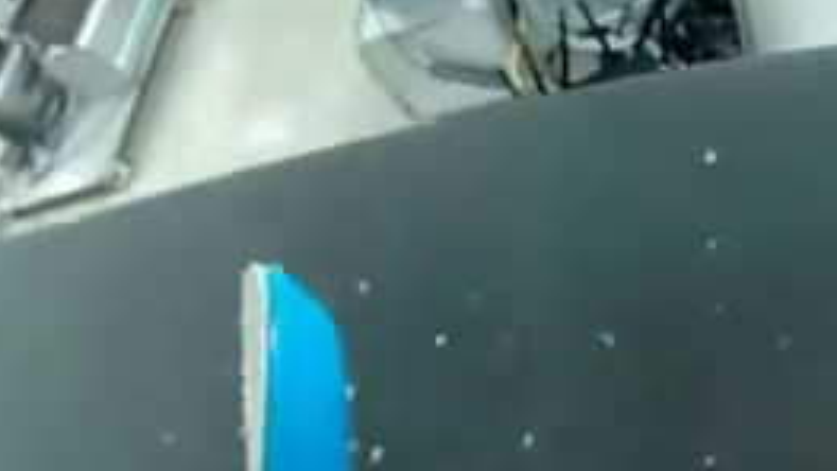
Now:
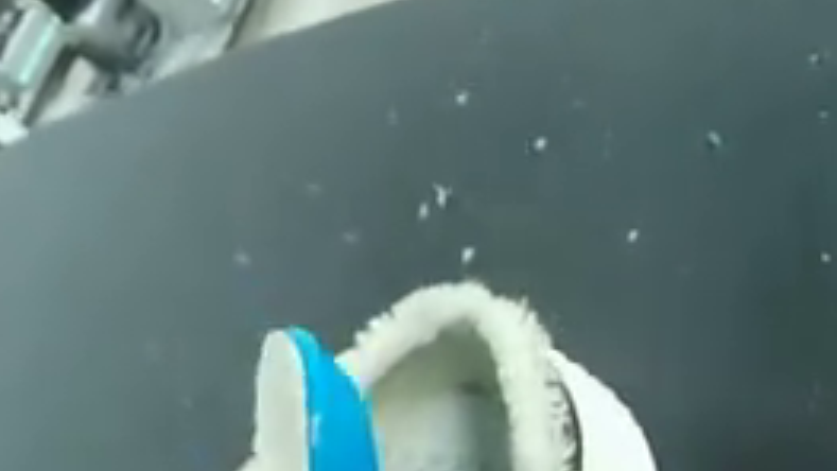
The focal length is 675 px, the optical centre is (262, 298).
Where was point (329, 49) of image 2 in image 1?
[232, 211]
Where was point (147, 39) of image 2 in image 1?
[55, 109]
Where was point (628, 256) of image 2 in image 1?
[524, 459]
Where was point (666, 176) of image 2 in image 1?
[561, 378]
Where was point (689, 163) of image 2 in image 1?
[582, 365]
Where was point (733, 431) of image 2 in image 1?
out of view
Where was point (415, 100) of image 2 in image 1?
[318, 281]
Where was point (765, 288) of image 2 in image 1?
out of view
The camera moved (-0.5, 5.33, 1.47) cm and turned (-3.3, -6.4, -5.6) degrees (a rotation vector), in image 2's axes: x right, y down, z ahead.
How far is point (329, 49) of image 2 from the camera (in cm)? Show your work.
In image 1: (232, 211)
Lens distortion: too large to triangulate
Depth ≈ 27.7 cm
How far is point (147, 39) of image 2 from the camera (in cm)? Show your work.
In image 1: (55, 109)
Lens distortion: too large to triangulate
Depth ≈ 218.8 cm
